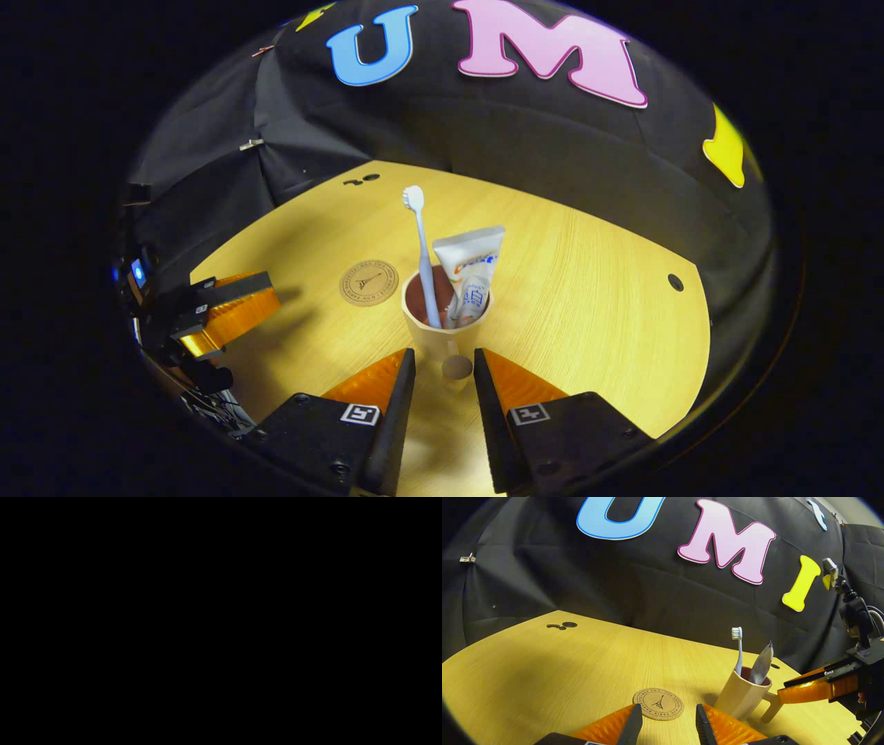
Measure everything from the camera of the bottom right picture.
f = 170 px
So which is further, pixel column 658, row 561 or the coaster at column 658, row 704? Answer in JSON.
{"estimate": "pixel column 658, row 561"}
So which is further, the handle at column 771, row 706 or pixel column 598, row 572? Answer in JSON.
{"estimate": "pixel column 598, row 572"}
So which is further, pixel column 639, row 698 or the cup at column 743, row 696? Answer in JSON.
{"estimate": "pixel column 639, row 698"}
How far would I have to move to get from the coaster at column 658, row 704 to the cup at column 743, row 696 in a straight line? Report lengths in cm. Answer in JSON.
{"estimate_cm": 13.7}
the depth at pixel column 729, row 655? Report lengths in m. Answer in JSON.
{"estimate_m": 0.606}
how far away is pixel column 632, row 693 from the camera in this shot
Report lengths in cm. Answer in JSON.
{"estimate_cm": 25.8}
